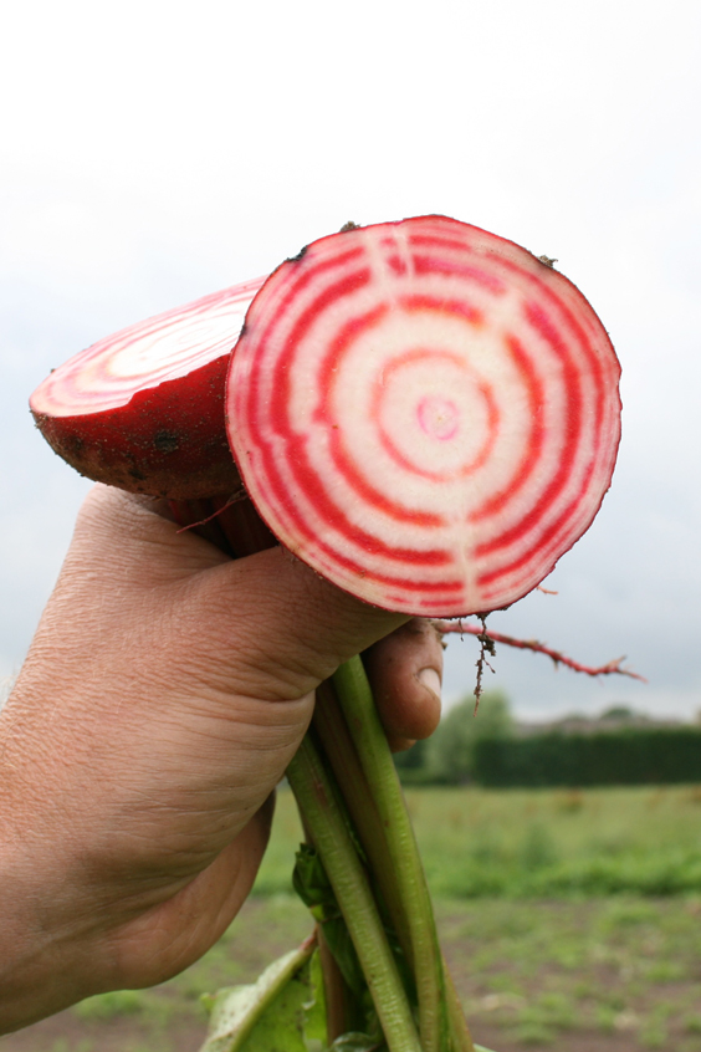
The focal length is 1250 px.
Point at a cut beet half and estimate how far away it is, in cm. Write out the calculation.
Location: (424, 413)
Endpoints: (290, 260), (554, 562)
Size in pixels = √((554 − 290)² + (562 − 260)²) = 401 px
Actual size ≈ 7.7 cm
Depth = focal length × actual size / size in pixels = 1250 × 7.7 / 401 = 24.0 cm
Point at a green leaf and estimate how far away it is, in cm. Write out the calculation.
Location: (328, 918)
Endpoints: (300, 844), (368, 1007)
Size in pixels = √((368 − 300)² + (1007 − 844)²) = 177 px
Actual size ≈ 4.7 cm
Depth = focal length × actual size / size in pixels = 1250 × 4.7 / 177 = 33.2 cm
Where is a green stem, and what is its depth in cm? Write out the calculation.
Location: (361, 810)
Endpoints: (318, 688), (413, 969)
Size in pixels = √((413 − 318)² + (969 − 688)²) = 297 px
Actual size ≈ 7.6 cm
Depth = focal length × actual size / size in pixels = 1250 × 7.6 / 297 = 32.0 cm
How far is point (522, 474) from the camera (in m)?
0.242
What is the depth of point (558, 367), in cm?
24.4
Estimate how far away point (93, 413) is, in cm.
26.9
